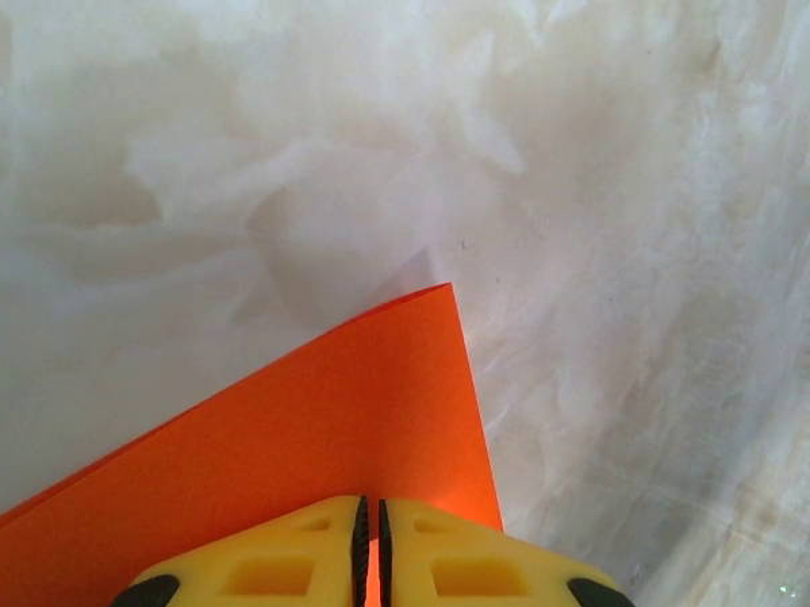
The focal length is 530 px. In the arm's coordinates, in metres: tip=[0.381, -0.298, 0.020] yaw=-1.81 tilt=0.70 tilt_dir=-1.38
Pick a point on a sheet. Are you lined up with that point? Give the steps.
Sheet: pixel (283, 433)
Going straight down, the gripper lands at: (369, 520)
Gap right in the image ≈ -0.016 m
Gap up in the image ≈ 0.021 m
Image right, in the arm's axes = (cos(yaw), sin(yaw)) = (cos(-1.81), sin(-1.81)) = (-0.237, -0.972)
Image up, in the arm's axes = (-sin(yaw), cos(yaw)) = (0.972, -0.237)
Move = gap right × image right + gap up × image up = -0.016 × (-0.237, -0.972) + 0.021 × (0.972, -0.237) = (0.024, 0.011) m
New position = tip + move = (0.381, -0.298) + (0.024, 0.011) = (0.405, -0.287) m
Length of the move = √(0.024² + 0.011²) = 0.026 m
Lined up (within 0.02 m)? 0.026 ≥ 0.02, so no
